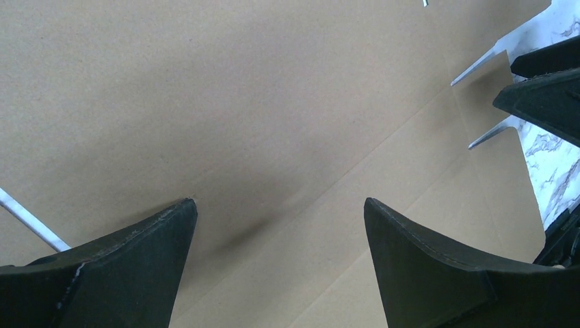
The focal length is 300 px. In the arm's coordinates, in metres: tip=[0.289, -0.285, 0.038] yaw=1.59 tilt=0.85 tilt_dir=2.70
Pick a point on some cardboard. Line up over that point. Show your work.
Cardboard: at (278, 111)
Where the gripper would land: (261, 195)
Gap right in the picture: about 0.010 m
Gap up in the picture: about 0.048 m
Picture right, in the arm's axes = (cos(yaw), sin(yaw)) = (cos(1.59), sin(1.59)) = (-0.019, 1.000)
Picture up, in the arm's axes = (-sin(yaw), cos(yaw)) = (-1.000, -0.019)
Move = gap right * picture right + gap up * picture up = 0.010 * (-0.019, 1.000) + 0.048 * (-1.000, -0.019) = (-0.048, 0.009) m
Target = tip + move = (0.289, -0.285) + (-0.048, 0.009) = (0.241, -0.276) m
Length of the move = sqrt((-0.048)^2 + 0.009^2) = 0.049 m
Lined up to begin with (within 0.02 m)? 0.049 >= 0.02, so no
